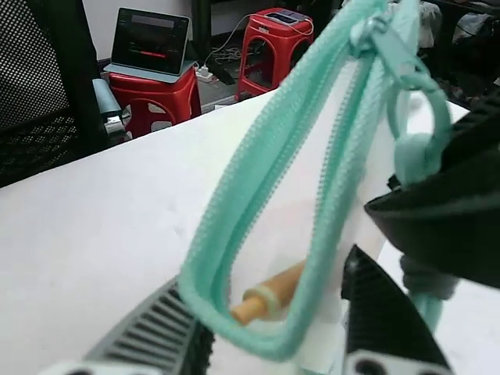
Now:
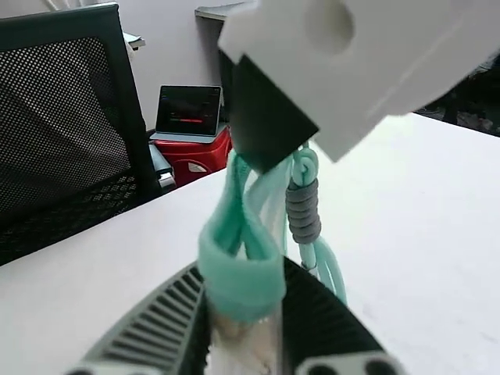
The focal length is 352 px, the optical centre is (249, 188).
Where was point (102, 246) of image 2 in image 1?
[35, 251]
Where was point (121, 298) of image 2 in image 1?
[52, 319]
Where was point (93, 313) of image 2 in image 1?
[17, 336]
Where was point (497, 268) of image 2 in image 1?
[467, 301]
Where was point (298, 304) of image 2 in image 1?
on the gripper
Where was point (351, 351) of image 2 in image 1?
on the gripper
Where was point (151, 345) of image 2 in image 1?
on the gripper
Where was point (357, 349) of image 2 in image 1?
on the gripper
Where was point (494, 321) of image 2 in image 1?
[461, 363]
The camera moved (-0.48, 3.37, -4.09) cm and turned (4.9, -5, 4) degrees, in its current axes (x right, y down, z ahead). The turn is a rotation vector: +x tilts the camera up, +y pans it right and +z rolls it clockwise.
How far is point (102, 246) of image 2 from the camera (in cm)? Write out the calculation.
Same point in image 1: (35, 251)
Lens distortion: small
Corrected for the turn = (35, 251) rotated by (-4.9, 5, -4) degrees = (77, 292)
Parallax in y = 292 − 246 = 46 px
Pixels from centre = 292 − 188 = 104 px
Depth = (focal length × move down − pixels from centre × move ahead) ÷ parallax = (352 × 3.37 − 104 × (-4.09)) ÷ 46 = (1186.24 − (-425.36)) ÷ 46 = 1611.6 ÷ 46 = 35.0 cm
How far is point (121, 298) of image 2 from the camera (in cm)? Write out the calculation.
Same point in image 1: (52, 319)
Lens distortion: small
Corrected for the turn = (52, 319) rotated by (-4.9, 5, -4) degrees = (95, 360)
Parallax in y = 360 − 298 = 62 px
Pixels from centre = 360 − 188 = 172 px
Depth = (focal length × move down − pixels from centre × move ahead) ÷ parallax = (352 × 3.37 − 172 × (-4.09)) ÷ 62 = (1186.24 − (-703.48)) ÷ 62 = 1889.72 ÷ 62 = 30.5 cm
